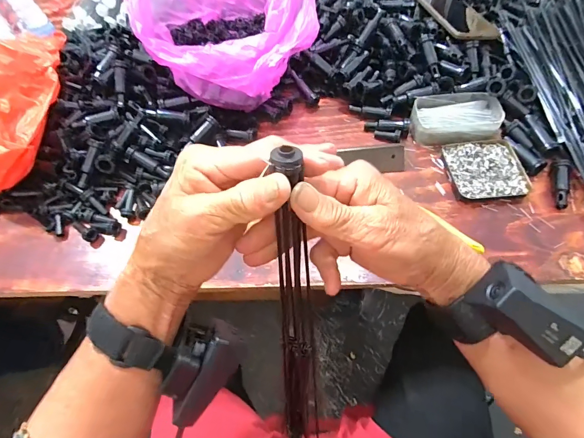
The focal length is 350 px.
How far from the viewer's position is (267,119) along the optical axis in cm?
55.9

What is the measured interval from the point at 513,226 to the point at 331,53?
1.248 feet

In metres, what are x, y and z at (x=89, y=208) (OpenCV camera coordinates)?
(-0.272, -0.014, 0.480)

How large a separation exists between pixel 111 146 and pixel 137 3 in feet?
0.614

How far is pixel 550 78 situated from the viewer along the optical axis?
0.492 meters

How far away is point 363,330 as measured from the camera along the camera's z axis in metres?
1.055

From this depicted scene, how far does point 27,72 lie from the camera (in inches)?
19.07

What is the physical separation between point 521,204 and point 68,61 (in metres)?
0.716

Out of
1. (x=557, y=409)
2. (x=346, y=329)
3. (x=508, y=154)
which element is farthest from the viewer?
(x=346, y=329)

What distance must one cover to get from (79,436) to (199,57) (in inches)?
16.71

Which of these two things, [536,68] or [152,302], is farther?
[536,68]

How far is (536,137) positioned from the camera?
0.466 metres

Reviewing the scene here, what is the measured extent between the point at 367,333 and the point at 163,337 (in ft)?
2.972

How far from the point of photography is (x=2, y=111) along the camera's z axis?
0.462 metres

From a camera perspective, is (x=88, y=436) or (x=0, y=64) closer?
(x=88, y=436)

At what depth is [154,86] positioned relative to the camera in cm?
52.3

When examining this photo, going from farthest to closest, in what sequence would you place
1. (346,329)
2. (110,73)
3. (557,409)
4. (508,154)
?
(346,329) > (110,73) > (508,154) > (557,409)

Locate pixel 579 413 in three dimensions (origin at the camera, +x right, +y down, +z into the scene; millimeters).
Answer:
(187, 126, 221)

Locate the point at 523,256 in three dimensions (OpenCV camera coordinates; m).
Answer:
(0.274, 0.044, 0.404)

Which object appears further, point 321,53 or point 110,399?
point 321,53

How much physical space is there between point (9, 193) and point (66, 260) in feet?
0.413

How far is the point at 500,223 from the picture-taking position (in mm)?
431

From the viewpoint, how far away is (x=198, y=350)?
24.2 centimetres
